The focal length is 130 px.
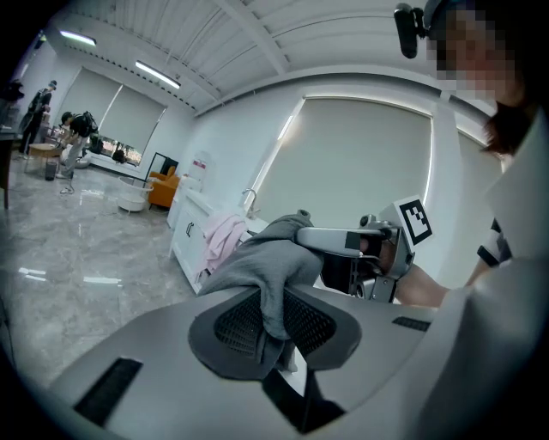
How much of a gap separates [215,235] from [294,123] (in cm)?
161.5

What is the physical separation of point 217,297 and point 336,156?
1.347m

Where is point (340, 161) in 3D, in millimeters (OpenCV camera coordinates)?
(634, -536, 1035)

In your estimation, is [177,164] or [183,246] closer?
[183,246]

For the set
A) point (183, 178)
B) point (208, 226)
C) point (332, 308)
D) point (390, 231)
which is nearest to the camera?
point (332, 308)

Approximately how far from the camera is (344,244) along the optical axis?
5.17 inches

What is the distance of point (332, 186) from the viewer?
1.049 metres

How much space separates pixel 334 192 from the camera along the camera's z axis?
103.4 centimetres

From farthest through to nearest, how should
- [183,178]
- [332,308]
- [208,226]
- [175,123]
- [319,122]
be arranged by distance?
[175,123] → [183,178] → [319,122] → [208,226] → [332,308]

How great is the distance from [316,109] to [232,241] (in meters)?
1.770

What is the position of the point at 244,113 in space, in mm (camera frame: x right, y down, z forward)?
(-444, -1825, 1793)

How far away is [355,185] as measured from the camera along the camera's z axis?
945 millimetres

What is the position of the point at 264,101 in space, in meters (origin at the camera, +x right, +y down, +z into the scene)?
(-0.103, -1.865, 1.602)

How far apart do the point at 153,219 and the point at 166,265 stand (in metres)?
1.140

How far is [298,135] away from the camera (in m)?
1.322

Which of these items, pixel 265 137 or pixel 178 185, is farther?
pixel 178 185

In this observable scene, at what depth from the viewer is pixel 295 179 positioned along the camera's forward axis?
49.07 inches

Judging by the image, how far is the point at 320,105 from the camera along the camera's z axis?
1.237 m

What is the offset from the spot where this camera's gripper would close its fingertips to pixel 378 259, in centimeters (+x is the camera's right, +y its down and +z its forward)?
(12.3, -0.7, 1.8)

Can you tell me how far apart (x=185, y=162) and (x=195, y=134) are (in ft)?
3.107

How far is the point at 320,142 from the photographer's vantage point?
46.11 inches

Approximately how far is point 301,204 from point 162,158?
4.094 metres

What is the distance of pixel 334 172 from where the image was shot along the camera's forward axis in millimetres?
1058

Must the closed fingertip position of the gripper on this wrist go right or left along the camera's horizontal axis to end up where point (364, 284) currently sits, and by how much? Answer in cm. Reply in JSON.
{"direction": "right", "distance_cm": 10.7}

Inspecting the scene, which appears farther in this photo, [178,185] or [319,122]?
[178,185]

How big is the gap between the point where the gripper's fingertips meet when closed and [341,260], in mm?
101

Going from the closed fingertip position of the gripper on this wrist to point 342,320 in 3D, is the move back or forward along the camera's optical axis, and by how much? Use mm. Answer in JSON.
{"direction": "back", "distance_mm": 58}
